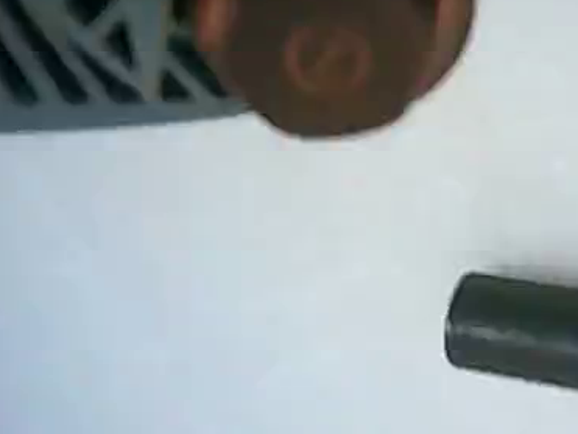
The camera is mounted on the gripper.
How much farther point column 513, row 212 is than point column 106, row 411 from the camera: 6 cm.
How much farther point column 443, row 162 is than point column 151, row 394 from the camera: 6 cm.
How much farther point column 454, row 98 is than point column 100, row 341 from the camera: 5 cm.
